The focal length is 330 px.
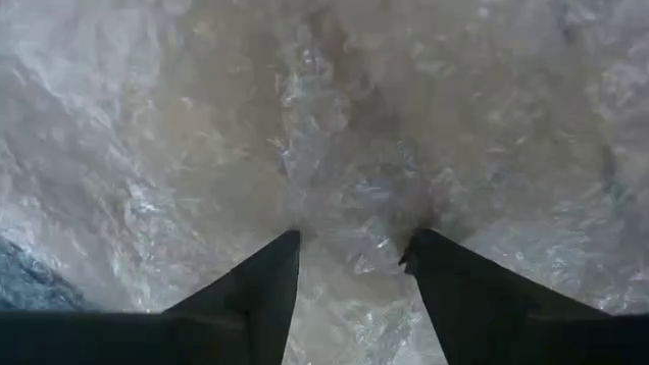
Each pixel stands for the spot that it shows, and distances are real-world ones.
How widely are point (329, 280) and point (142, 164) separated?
70 mm

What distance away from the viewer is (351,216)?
0.10 m

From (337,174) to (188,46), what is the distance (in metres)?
0.05

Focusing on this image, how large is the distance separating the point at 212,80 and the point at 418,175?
61 millimetres

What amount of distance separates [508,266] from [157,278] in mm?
120

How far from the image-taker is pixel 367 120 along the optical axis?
0.09 m

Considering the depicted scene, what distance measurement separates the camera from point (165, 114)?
92 mm

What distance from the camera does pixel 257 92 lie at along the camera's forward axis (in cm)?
8.6

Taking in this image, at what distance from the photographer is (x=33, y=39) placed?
0.09m

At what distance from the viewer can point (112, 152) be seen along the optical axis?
0.10 metres

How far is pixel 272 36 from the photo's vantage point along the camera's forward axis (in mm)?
80

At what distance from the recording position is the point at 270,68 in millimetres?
83

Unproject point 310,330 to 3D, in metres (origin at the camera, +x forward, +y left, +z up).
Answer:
(0.124, 0.005, -0.056)

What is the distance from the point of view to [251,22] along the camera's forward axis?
7.9 cm

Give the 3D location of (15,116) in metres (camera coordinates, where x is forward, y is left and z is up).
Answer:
(0.097, 0.091, 0.019)

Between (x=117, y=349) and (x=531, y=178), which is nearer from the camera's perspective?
(x=117, y=349)

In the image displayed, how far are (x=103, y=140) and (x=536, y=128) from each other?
12.0 cm

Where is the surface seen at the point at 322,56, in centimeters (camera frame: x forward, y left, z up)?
(8.1, 0.0, 3.1)

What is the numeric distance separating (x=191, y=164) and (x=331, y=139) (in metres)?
0.04
